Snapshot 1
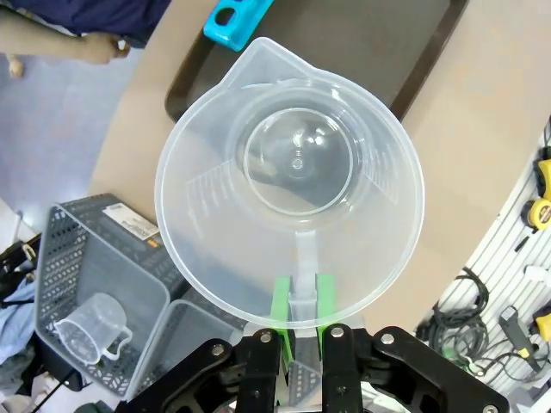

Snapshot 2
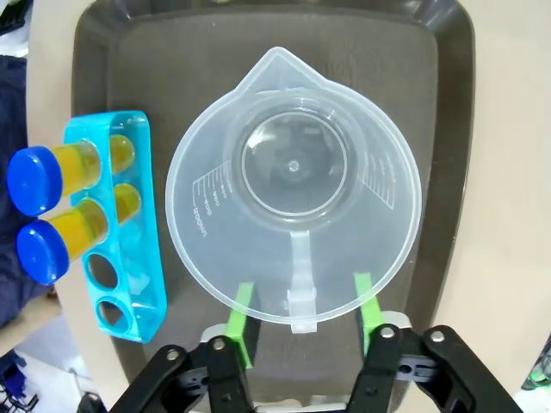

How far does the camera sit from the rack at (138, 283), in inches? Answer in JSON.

{"estimate_in": 8.5}

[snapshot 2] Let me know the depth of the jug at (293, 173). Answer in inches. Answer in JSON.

{"estimate_in": 8.5}

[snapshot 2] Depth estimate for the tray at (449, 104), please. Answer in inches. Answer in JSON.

{"estimate_in": 7.5}

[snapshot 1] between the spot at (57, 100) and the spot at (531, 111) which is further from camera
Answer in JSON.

{"estimate": "spot at (57, 100)"}

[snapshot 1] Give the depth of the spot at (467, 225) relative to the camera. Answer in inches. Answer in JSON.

{"estimate_in": 16.2}

